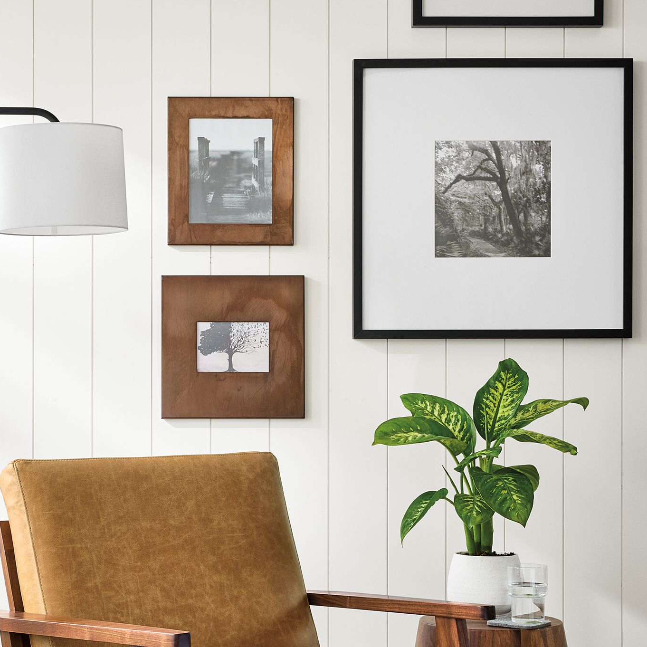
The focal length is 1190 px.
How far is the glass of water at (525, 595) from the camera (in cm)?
259.6
